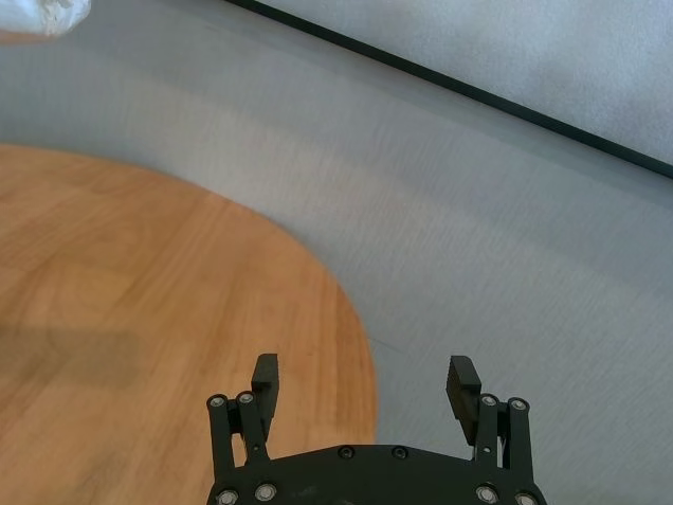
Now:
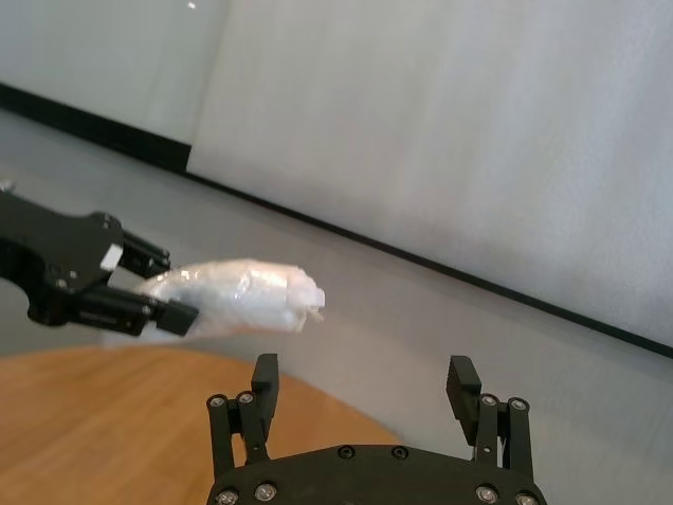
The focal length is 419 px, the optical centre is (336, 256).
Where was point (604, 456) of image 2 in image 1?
[474, 231]
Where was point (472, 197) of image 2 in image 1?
out of view
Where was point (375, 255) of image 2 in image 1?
[249, 22]
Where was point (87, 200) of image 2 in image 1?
out of view
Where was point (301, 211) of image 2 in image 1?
out of view
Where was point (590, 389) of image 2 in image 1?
[470, 168]
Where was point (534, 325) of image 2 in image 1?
[422, 102]
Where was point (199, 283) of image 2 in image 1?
out of view
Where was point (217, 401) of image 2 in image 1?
on the gripper
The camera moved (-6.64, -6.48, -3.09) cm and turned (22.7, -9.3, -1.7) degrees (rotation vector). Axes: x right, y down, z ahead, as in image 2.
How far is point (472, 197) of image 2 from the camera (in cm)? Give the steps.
Match in image 1: out of view, so can't triangulate
Depth by eye ≈ 52.7 cm
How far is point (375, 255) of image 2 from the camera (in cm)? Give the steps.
Match in image 1: (249, 22)
Lens distortion: small
Without the rotation = (249, 22) rotated by (-22.7, 9.3, 1.7) degrees = (329, 210)
Disparity in x = 329 − 375 = -46 px
Pixels from centre = 329 − 336 = -7 px
Depth = (focal length × move right − pixels from centre × move ahead) / disparity = (419 × (-6.64) − (-7) × (-3.09)) / (-46) = (-2782.16 − 21.63) / (-46) = -2803.79 / (-46) = 61.0 cm
